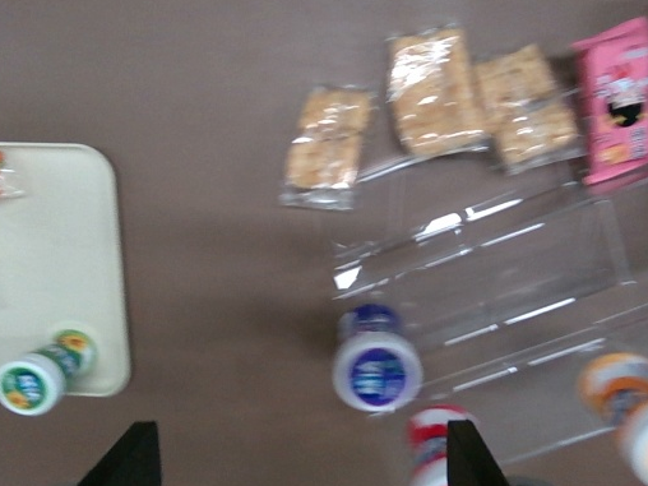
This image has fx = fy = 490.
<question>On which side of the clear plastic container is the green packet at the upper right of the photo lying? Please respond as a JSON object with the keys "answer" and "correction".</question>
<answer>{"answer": null, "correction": "The packet at the upper right is pink, not green."}</answer>
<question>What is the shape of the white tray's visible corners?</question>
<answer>Rounded</answer>
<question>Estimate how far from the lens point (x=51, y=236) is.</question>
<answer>Around 507 mm.</answer>
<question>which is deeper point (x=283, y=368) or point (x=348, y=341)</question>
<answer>Point (x=283, y=368) is further.</answer>
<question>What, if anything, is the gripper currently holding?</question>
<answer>Nothing</answer>
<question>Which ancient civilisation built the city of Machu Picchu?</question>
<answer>The Inca</answer>
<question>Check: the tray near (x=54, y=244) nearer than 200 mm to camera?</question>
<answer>nope</answer>
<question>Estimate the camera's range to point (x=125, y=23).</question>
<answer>463 mm from the camera.</answer>
